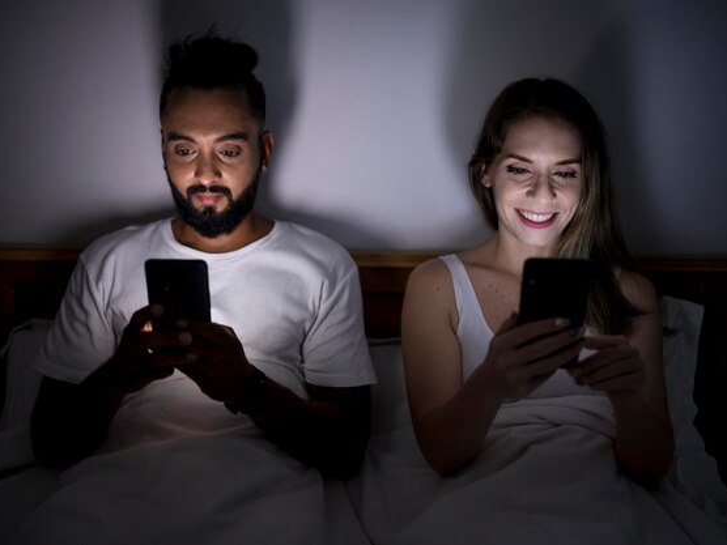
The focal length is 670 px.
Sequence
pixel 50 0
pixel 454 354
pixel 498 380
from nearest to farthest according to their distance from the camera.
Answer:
1. pixel 498 380
2. pixel 454 354
3. pixel 50 0

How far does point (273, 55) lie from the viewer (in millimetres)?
1660

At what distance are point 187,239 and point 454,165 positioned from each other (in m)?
0.70

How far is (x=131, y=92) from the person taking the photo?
1.68 m

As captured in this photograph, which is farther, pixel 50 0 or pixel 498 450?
pixel 50 0

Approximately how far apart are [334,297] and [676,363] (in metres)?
0.83

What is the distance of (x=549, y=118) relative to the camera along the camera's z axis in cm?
133

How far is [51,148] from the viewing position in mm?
1712

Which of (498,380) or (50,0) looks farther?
(50,0)

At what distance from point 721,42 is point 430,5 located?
0.74 m

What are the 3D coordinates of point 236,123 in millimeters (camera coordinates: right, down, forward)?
(-259, -302, 1358)

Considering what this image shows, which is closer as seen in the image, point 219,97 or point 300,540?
point 300,540

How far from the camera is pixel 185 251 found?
142 cm

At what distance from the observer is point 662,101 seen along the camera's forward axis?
67.5 inches

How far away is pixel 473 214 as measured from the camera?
1.75 metres

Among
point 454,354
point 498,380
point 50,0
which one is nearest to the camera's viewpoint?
point 498,380

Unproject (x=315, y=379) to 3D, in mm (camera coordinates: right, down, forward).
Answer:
(-98, 220, 1377)

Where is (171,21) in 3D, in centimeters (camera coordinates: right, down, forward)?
(-47, -62, 165)

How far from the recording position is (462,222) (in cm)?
175

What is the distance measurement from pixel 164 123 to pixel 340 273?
479 mm

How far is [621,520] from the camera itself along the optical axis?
1087 mm

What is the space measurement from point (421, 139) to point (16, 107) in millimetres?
1032

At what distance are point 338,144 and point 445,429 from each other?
82 cm
